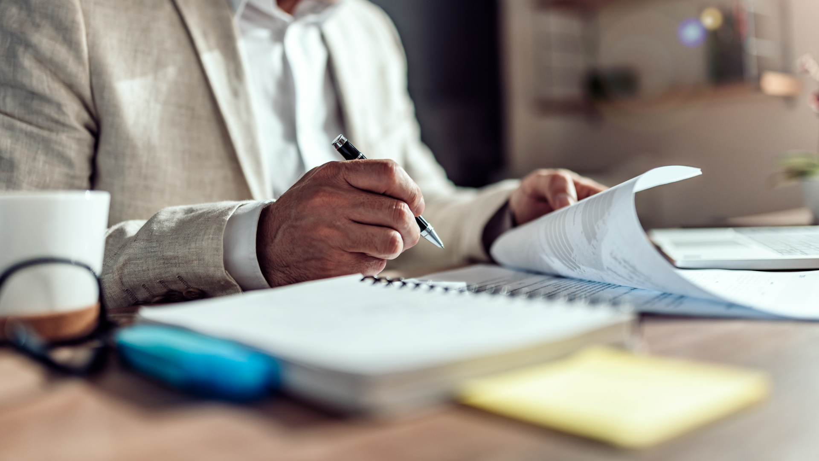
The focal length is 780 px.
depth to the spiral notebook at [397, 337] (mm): 328
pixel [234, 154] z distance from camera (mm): 848
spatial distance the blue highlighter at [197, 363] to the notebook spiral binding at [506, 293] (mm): 252
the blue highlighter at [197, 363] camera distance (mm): 322
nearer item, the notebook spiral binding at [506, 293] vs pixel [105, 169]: notebook spiral binding at [506, 293]
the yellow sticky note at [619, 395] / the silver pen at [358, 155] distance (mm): 406
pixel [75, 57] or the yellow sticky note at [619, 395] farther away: pixel [75, 57]
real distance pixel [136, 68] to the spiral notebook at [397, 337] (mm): 598
